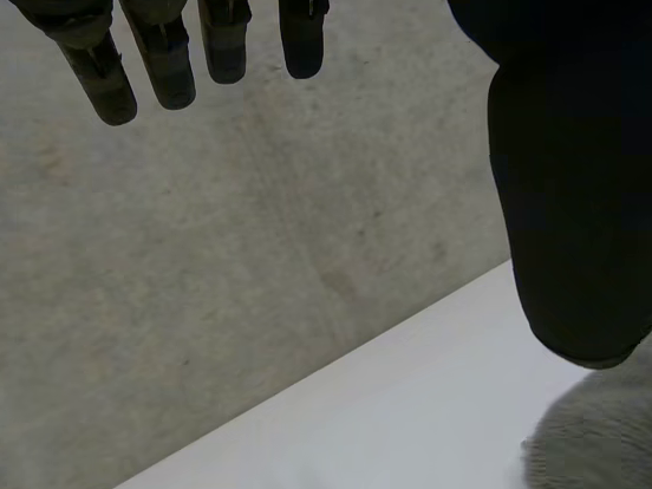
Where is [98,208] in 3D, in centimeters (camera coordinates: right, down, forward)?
(-29.2, -4.6, 59.0)

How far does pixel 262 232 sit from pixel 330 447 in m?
0.31

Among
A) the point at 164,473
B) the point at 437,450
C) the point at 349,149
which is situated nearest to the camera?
the point at 437,450

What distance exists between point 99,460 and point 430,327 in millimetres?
468

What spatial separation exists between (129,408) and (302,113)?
47.0cm

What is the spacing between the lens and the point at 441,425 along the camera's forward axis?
0.43m

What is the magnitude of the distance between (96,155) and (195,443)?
15.66 inches

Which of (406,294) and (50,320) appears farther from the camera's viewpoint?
(406,294)

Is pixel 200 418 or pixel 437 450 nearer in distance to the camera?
pixel 437 450

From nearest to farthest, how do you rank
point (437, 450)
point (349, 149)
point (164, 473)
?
1. point (437, 450)
2. point (164, 473)
3. point (349, 149)

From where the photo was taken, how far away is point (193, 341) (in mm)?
620

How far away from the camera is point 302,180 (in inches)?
26.85

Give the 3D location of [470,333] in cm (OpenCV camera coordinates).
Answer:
(18.3, 11.3, 58.6)

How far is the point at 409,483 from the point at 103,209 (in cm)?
48.0

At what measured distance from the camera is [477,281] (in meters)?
0.75

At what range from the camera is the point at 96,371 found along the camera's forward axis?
0.58 meters

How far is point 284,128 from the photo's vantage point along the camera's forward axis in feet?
2.22

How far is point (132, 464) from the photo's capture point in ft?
1.92

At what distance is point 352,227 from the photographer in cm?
70.4

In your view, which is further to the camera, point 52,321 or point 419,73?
point 419,73

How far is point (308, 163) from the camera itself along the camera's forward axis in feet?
2.25

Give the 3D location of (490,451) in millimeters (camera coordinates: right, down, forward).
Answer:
(134, 169, 375)

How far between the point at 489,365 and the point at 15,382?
0.56 m
